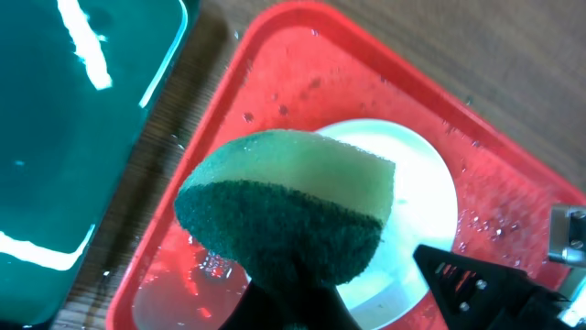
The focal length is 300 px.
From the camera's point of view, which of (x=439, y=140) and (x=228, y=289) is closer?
(x=228, y=289)

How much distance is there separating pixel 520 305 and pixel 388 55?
7.49 inches

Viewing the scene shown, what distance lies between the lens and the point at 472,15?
25.2 cm

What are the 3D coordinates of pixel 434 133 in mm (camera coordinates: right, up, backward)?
(124, 28, -261)

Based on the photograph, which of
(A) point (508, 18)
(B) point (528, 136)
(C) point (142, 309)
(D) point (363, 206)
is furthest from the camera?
(B) point (528, 136)

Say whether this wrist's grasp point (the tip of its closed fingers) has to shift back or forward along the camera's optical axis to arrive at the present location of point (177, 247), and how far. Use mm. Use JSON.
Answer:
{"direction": "forward", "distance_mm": 129}

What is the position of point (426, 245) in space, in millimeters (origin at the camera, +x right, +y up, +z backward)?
(116, -70, -260)

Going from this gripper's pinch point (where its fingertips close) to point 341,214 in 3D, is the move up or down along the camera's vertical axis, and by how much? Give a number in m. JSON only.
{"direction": "up", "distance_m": 0.023}

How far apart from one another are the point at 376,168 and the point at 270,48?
0.163 m

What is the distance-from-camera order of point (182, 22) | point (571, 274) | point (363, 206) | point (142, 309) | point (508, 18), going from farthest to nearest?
point (571, 274) → point (508, 18) → point (142, 309) → point (182, 22) → point (363, 206)

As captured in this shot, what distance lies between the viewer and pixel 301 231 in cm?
7.0

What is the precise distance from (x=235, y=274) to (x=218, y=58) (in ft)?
0.549

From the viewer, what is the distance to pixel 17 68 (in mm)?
179

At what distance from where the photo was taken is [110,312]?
0.208 m

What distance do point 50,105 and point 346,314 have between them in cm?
21.8

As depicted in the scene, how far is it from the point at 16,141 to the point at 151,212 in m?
0.092

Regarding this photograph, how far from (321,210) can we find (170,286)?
0.686 ft

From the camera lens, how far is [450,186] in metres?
0.264

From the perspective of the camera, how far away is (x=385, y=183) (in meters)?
0.077

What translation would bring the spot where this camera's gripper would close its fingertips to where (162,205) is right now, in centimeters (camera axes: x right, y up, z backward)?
(-8.9, 0.6, -10.8)

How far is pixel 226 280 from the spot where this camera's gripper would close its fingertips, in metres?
0.165

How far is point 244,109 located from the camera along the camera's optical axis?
217 millimetres

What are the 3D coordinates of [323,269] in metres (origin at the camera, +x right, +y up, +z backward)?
(0.007, -0.026, -0.073)

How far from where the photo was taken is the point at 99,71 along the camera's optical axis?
7.44 inches

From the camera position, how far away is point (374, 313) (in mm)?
280

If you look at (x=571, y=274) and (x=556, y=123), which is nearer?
(x=556, y=123)

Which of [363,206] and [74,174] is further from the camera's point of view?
[74,174]
